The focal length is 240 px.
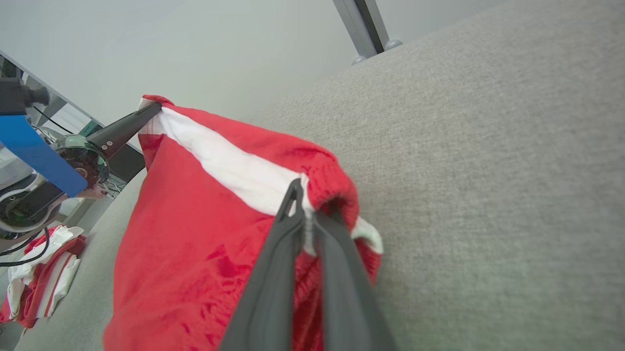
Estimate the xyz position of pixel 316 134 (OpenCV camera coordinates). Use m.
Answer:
(0.004, -0.033, 0.203)

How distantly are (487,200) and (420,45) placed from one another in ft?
0.576

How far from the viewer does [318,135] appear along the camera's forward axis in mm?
199

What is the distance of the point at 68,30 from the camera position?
0.611m

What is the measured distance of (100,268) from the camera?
287mm

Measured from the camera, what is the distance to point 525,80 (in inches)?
4.97

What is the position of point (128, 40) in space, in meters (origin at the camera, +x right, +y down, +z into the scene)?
(-0.481, -0.348, 0.608)

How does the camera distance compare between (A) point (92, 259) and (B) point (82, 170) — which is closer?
(B) point (82, 170)

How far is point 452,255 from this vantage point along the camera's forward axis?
0.094m

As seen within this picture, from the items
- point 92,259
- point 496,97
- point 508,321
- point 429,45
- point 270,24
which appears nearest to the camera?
point 508,321

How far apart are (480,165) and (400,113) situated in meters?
0.066

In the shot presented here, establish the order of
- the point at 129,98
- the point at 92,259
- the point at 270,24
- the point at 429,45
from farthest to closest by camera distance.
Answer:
the point at 129,98
the point at 270,24
the point at 92,259
the point at 429,45

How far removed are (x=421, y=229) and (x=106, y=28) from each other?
850 millimetres

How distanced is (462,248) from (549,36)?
0.148 meters

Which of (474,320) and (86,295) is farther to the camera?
(86,295)

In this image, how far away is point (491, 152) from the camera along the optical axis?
0.111 m

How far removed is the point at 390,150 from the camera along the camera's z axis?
0.478 ft

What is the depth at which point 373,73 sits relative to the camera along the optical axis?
22.8 cm

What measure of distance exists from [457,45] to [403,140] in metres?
0.107

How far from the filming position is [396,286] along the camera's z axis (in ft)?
0.323

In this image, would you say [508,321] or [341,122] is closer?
[508,321]

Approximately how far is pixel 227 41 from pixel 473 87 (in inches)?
22.99

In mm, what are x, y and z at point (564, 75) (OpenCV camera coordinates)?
(130, -49, 115)
